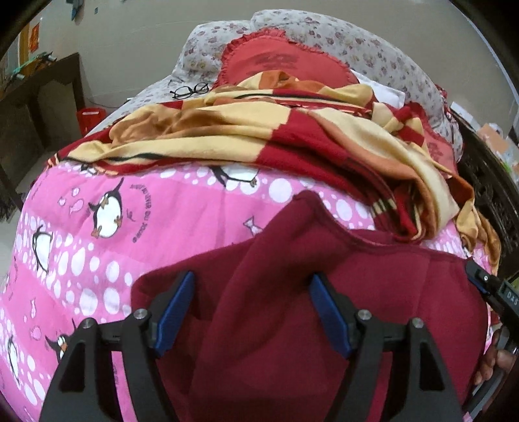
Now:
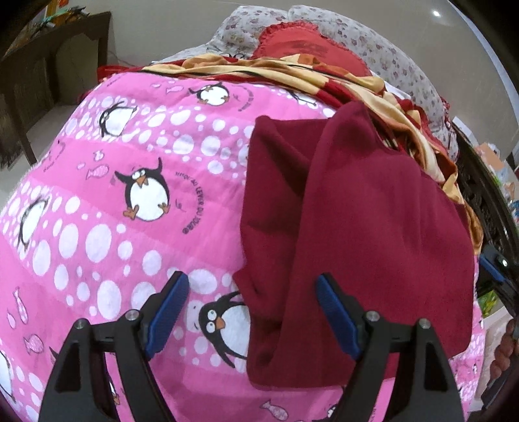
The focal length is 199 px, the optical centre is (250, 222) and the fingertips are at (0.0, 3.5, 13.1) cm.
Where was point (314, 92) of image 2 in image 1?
[253, 157]
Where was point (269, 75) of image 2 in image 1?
[177, 152]
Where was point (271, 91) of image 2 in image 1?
[184, 179]
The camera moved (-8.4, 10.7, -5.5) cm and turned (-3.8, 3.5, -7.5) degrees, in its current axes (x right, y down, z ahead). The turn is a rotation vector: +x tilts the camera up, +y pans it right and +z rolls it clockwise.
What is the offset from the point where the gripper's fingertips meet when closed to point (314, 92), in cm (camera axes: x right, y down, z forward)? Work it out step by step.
In image 1: (253, 157)
Lens distortion: too large to triangulate
Depth by eye ≈ 21.1 cm
Right of the camera ≈ 8.4 cm
Down from the camera ≈ -17.1 cm
From the fingertips = (right, down, depth) - fingertips = (8.4, -17.1, 21.1) - (0.0, 3.5, 13.1) = (8.4, -20.6, 8.0) cm
If I closed now, would that point be between the fingertips? no
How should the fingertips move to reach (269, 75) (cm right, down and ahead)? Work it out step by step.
In image 1: (177, 152)
Lens distortion: too large to triangulate
Depth by eye ≈ 20.1 cm
Right of the camera ≈ 2.3 cm
Down from the camera ≈ -18.5 cm
From the fingertips = (right, down, depth) - fingertips = (2.3, -18.5, 20.1) - (0.0, 3.5, 13.1) = (2.3, -22.0, 7.0) cm
If I closed now, would that point be between the fingertips? no
